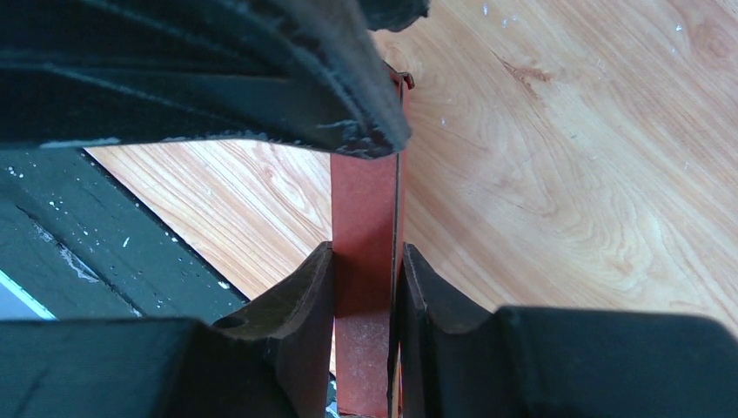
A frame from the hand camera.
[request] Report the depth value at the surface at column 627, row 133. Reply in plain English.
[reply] Somewhere near 175 millimeters.
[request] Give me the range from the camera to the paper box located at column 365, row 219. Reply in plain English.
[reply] Looks like 121 millimeters.
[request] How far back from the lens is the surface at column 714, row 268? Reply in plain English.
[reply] Its depth is about 183 millimeters.
